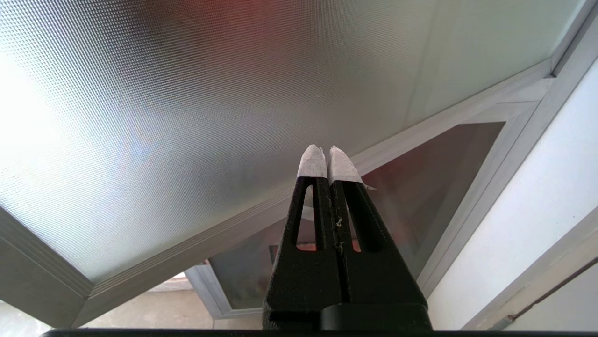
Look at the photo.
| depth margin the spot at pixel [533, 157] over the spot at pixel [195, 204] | 31.4 cm |
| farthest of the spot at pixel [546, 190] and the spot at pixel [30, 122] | the spot at pixel [546, 190] |
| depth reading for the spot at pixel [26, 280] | 16.0 cm |
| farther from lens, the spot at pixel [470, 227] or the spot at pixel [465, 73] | the spot at pixel [470, 227] |
